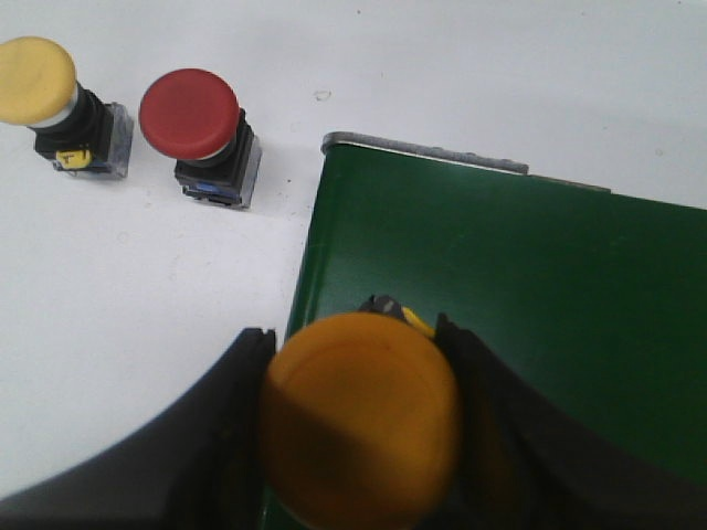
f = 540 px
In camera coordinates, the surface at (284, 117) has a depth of 29.1 cm.
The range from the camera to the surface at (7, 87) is 21.2 cm.
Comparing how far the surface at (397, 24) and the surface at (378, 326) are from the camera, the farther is the surface at (397, 24).
